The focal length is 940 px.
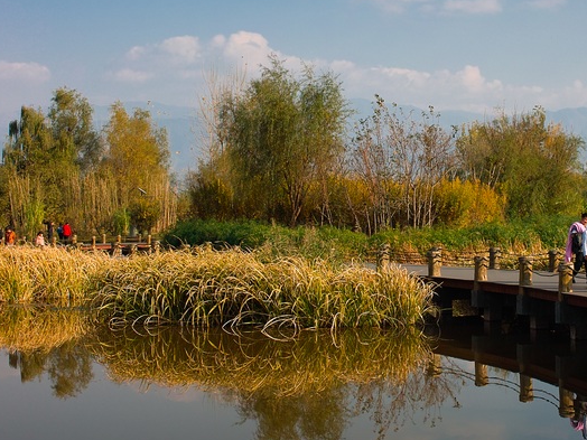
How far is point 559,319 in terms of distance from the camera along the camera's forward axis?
16.4 meters

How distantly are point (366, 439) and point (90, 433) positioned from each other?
324 cm

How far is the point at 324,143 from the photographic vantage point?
27.8 metres

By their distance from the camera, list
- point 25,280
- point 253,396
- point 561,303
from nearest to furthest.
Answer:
point 253,396 < point 561,303 < point 25,280

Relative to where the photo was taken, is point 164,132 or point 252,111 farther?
point 164,132

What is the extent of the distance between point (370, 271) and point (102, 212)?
2181 centimetres

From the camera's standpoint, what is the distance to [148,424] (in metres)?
11.8

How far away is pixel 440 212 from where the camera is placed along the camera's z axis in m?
27.1

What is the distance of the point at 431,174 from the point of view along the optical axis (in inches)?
1067

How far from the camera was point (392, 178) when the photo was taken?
90.0ft

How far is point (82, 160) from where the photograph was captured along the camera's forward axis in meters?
61.3

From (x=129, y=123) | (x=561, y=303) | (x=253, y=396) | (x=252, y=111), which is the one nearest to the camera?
(x=253, y=396)

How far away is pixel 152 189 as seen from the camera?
37.9m

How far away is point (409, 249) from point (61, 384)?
1157 centimetres

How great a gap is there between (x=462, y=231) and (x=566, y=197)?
26.5 ft

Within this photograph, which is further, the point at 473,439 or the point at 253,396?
the point at 253,396

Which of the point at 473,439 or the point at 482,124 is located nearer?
the point at 473,439

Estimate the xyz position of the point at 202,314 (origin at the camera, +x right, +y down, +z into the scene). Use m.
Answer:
(-1.73, 1.79, 18.26)

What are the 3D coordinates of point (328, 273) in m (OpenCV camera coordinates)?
(0.68, 1.02, 17.97)

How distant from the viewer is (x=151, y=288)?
62.0 ft

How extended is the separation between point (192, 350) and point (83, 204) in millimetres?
23120

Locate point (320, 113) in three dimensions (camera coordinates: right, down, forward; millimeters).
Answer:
(813, -3141, 27724)

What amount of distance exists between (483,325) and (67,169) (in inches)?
1199
